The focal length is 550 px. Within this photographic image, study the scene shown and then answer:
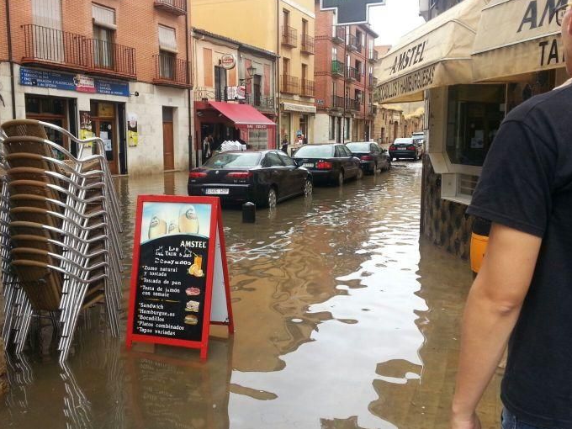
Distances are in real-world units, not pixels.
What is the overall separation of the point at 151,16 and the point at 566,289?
2369 cm

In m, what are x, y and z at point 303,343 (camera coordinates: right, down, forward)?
(0.13, 1.00, 4.26)

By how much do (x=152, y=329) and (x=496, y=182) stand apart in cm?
331

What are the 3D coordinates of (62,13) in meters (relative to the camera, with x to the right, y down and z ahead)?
(-7.59, -6.82, 18.30)

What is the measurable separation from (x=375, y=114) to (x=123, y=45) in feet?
134

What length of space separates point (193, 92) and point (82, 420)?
2397cm

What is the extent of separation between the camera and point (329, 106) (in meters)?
43.2

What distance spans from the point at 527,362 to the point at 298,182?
12.0 meters

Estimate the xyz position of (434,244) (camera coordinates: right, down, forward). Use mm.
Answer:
(2159, 432, 7966)

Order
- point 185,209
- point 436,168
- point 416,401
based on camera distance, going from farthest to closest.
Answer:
point 436,168, point 185,209, point 416,401

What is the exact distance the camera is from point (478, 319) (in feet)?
4.52

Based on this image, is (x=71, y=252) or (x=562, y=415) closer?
(x=562, y=415)

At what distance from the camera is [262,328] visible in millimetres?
4608

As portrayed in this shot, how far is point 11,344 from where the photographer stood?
404 centimetres

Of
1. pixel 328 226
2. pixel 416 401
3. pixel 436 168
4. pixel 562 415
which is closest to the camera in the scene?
pixel 562 415

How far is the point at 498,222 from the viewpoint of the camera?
1.29m

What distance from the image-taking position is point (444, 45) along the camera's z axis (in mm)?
5366

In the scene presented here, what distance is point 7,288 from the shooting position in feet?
12.7

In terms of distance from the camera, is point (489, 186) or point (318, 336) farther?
point (318, 336)

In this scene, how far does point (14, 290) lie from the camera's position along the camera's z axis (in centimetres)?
392

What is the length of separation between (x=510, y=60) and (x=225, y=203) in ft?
25.3

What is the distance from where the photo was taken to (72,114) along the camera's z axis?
19139 millimetres

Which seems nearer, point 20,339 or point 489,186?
point 489,186
